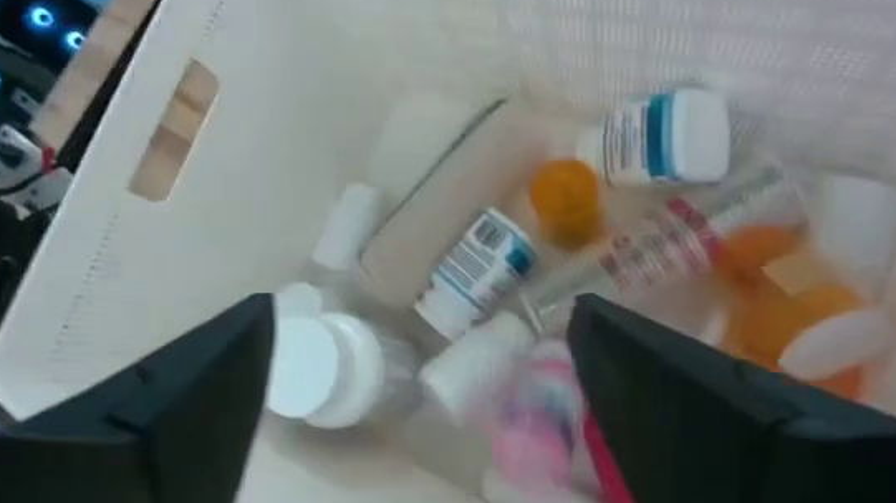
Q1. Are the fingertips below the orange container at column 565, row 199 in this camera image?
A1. Yes

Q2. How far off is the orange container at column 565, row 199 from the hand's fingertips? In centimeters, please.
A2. Roughly 24.1 centimeters

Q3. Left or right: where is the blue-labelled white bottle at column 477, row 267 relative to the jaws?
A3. Right

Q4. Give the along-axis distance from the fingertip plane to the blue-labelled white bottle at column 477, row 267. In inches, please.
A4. Roughly 8.4 inches

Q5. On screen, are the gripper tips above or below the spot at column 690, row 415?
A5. Above

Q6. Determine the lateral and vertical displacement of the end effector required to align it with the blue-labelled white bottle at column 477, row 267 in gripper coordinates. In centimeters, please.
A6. Right by 4.9 centimeters and down by 8.5 centimeters

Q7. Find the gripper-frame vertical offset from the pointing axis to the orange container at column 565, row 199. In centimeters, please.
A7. Down by 4.1 centimeters

